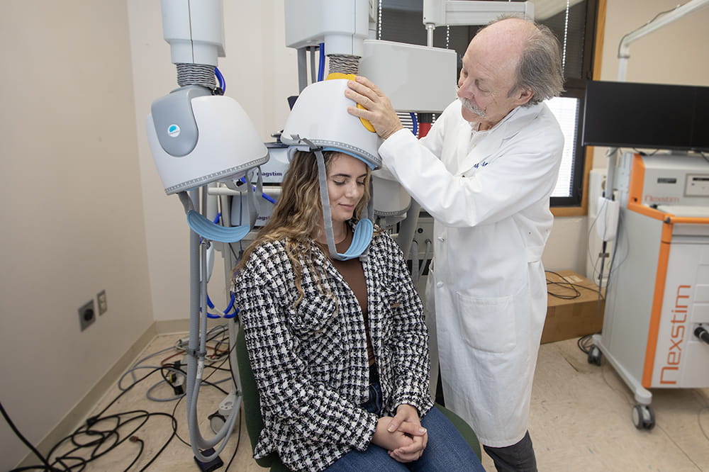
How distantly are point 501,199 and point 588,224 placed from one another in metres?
2.48

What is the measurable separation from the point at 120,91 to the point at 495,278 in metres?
2.15

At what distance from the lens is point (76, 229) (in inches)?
75.8

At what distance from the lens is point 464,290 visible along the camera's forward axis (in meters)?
1.20

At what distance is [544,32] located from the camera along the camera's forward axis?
3.39 ft

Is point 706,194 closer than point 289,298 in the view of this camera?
No

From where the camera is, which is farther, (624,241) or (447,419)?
(624,241)

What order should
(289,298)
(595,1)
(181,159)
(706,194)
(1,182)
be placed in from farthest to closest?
1. (595,1)
2. (706,194)
3. (1,182)
4. (289,298)
5. (181,159)

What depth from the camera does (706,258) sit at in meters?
1.92

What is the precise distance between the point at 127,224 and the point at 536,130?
213 cm

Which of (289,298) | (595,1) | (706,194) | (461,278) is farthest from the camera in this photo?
(595,1)

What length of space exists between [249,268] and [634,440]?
1.88 m

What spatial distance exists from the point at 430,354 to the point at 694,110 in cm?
193

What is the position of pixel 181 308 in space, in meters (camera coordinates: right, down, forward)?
(-1.08, 0.45, 2.71)

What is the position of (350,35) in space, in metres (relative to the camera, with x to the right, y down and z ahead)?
(-0.01, -0.44, 0.95)

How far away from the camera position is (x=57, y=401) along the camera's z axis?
1778mm

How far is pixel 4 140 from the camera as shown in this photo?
1508 mm

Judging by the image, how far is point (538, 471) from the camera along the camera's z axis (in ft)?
5.63

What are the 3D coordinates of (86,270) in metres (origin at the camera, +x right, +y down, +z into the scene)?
(-1.24, 0.16, 2.00)

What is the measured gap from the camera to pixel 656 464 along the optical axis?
5.70 feet

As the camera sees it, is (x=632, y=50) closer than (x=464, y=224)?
No

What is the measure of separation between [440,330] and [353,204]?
0.47 metres

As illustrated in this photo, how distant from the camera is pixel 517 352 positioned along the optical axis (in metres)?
1.17
